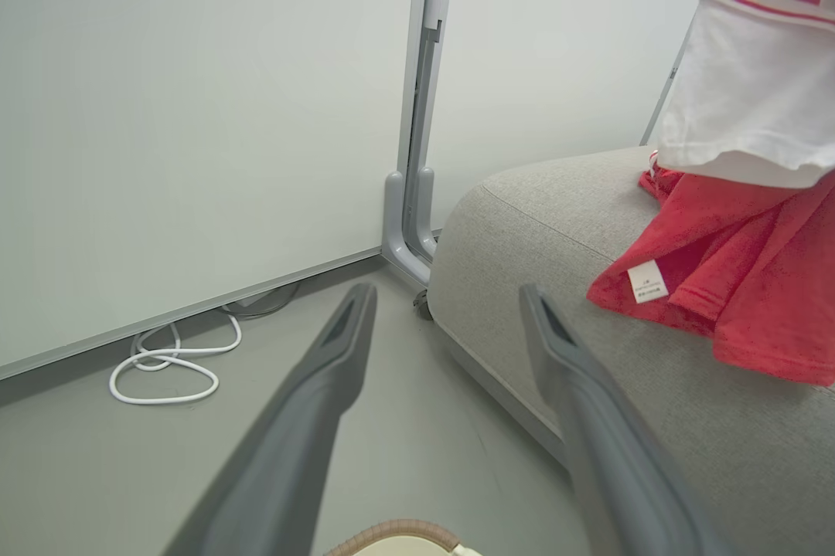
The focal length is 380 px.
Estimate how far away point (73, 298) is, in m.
0.460
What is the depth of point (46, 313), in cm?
44.5
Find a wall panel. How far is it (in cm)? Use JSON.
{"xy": [161, 155], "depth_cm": 45.4}
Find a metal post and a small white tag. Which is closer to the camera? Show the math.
Metal post: at (415, 194), depth ≈ 78.6 cm
Small white tag: at (648, 281), depth ≈ 32.4 cm
Compare the depths: 32.4 < 78.6
Closer to the camera: small white tag
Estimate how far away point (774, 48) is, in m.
0.235
